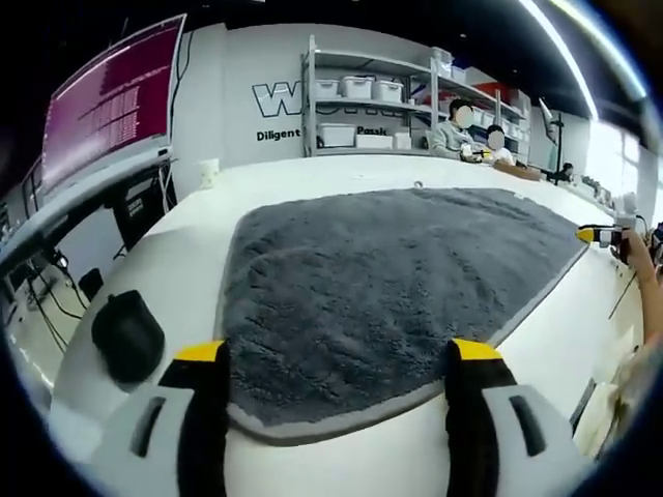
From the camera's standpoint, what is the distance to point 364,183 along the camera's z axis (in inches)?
18.77

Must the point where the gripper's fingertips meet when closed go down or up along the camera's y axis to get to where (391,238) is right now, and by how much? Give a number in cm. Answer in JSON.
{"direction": "up", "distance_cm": 6.1}

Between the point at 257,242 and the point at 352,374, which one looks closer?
the point at 352,374

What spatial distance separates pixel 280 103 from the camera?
216.6cm

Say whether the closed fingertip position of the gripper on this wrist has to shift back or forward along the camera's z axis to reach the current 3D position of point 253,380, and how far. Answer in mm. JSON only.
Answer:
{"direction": "back", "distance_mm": 22}

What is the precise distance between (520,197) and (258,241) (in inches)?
25.90

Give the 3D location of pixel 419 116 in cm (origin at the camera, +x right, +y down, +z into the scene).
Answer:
(125.9, -199.4, 270.1)

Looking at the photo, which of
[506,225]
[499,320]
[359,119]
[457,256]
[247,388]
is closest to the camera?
[247,388]

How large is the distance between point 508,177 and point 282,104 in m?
2.472

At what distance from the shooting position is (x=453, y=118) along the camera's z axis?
4.846 feet

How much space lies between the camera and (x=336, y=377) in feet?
0.350

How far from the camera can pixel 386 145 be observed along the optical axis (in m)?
2.422

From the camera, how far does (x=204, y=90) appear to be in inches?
64.48

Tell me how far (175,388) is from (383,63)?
2.887 m

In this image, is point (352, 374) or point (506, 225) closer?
point (352, 374)

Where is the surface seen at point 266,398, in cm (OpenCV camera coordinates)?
(-3.7, 8.0, 9.3)

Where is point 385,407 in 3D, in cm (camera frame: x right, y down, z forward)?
(2.6, 8.3, 9.0)

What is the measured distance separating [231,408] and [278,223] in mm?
231

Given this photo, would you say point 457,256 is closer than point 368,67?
Yes

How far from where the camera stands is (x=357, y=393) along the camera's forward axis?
0.097m

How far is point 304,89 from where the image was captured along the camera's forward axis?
84.49 inches

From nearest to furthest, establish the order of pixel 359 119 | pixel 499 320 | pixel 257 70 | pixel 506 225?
pixel 499 320 < pixel 506 225 < pixel 257 70 < pixel 359 119

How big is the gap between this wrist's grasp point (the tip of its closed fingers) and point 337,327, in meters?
0.014

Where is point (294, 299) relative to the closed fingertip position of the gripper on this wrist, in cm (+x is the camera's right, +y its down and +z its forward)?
(-2.9, -1.2, 3.7)

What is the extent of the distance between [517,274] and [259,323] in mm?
249

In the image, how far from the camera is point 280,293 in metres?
0.166

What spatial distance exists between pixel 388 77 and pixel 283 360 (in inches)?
134.03
